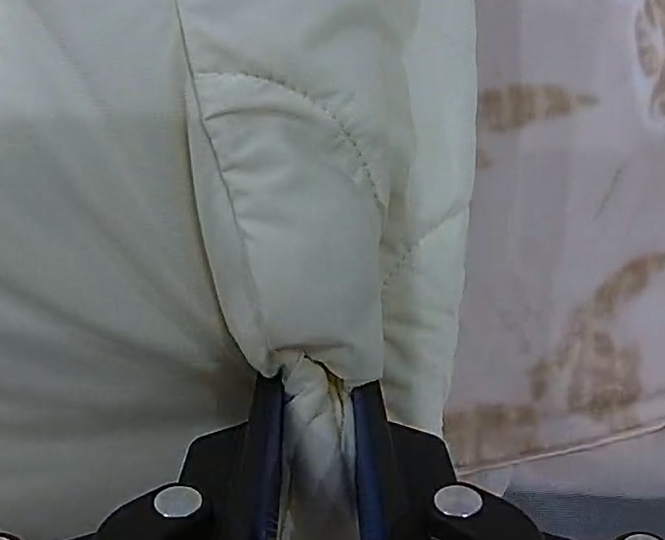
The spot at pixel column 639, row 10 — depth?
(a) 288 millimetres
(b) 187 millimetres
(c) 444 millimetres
(b) 187 millimetres
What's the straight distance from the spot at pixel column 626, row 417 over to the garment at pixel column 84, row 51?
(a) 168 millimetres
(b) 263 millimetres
(a) 168 millimetres
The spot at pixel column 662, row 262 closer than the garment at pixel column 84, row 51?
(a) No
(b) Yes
(a) No
